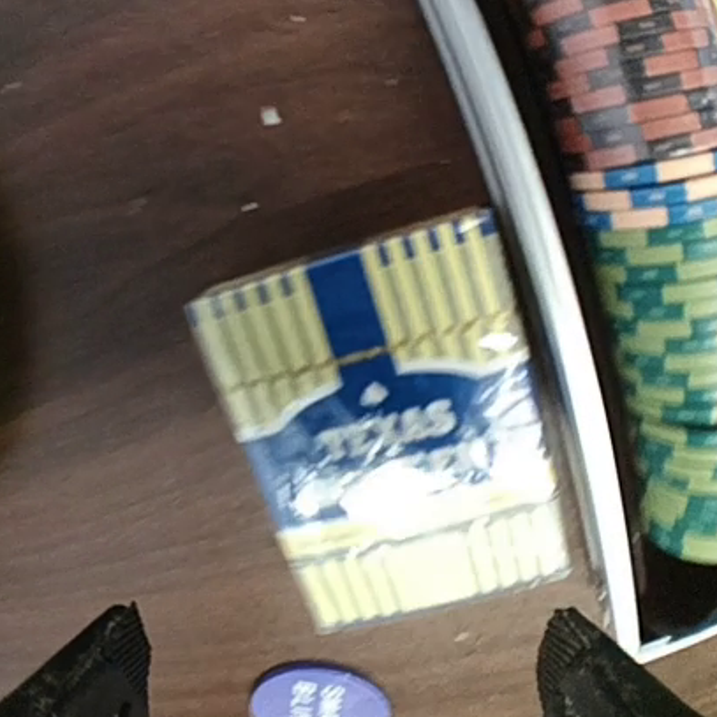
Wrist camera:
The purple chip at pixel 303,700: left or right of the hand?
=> Left.
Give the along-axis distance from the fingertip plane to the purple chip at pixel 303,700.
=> 43mm.
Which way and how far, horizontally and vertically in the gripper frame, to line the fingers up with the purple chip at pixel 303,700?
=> 12mm to the left / 92mm down.
